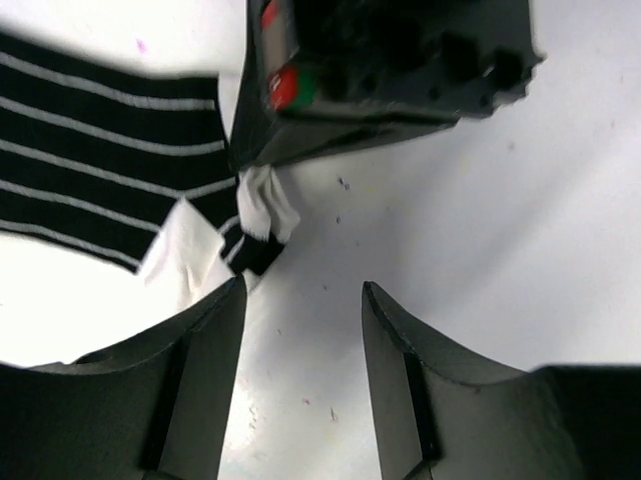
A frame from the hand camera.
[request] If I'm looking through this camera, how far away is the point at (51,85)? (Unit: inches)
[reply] I'd estimate 6.6 in.
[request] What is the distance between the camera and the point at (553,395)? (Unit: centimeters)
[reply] It's roughly 3.3 cm from the lens.
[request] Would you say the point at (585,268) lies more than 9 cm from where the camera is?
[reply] Yes
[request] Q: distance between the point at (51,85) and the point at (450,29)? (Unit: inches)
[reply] Estimated: 6.6 in.
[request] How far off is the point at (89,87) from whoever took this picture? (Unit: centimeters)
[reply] Looks like 16.7 cm.
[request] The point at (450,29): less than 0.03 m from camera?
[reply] No
